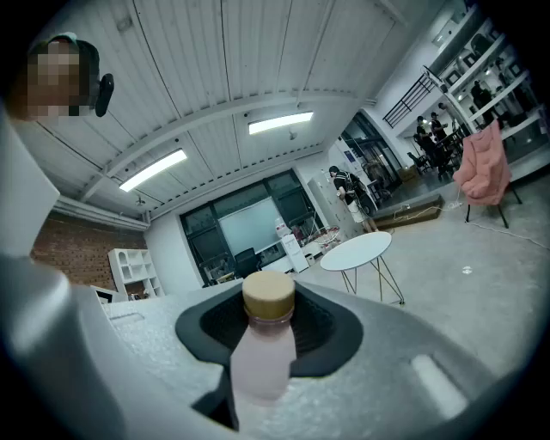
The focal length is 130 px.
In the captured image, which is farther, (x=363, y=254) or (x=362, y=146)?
(x=362, y=146)

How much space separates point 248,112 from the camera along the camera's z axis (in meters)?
1.775

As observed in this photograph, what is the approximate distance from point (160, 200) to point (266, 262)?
10.484 ft

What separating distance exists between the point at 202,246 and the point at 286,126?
3.613m

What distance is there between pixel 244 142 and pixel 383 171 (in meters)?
4.833

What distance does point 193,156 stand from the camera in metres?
2.109

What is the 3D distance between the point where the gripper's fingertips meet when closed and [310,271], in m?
2.756

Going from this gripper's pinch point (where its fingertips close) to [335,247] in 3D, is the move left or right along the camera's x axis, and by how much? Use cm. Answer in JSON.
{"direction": "right", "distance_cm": 54.0}

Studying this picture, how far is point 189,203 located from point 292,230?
287.0cm

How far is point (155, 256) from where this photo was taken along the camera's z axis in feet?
8.745

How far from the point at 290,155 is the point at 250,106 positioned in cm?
228.6

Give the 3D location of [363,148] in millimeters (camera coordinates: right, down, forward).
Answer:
(3998, -3018, 4625)

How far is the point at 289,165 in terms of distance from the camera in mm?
3734

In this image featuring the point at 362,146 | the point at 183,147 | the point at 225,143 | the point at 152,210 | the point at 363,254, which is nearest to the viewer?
the point at 363,254

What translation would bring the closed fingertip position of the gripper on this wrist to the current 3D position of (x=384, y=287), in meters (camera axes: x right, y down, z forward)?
(1.165, 0.678, 0.895)

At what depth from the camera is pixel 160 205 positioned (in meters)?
2.852

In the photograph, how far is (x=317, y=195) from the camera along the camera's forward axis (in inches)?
127.73

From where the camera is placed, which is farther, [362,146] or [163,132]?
[362,146]

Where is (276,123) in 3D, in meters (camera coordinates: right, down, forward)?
(0.058, -1.511, 1.832)

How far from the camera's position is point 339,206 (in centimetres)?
299.5

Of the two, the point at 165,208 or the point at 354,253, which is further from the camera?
the point at 165,208

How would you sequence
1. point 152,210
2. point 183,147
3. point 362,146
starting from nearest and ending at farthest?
point 183,147 < point 152,210 < point 362,146

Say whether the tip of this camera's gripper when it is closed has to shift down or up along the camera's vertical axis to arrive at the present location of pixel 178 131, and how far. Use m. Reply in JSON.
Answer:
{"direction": "up", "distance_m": 1.194}

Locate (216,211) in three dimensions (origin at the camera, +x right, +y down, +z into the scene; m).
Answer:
(-1.587, -0.147, 3.534)

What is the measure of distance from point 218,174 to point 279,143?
5.623 feet

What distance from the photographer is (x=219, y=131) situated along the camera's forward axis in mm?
1876

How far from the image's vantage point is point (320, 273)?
2188 mm
